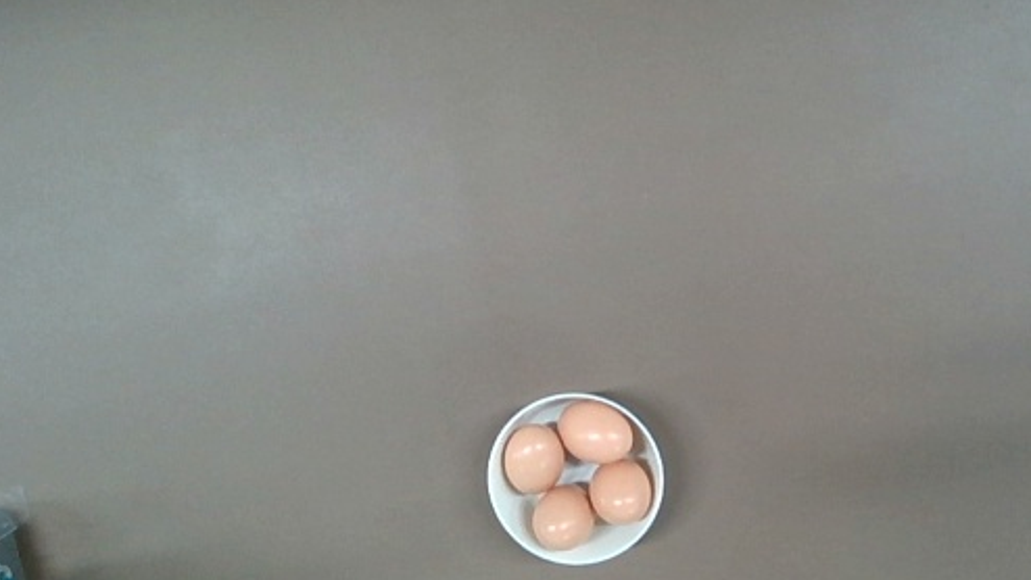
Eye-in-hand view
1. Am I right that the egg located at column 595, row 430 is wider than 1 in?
yes
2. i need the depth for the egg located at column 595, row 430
approx. 54.0 cm
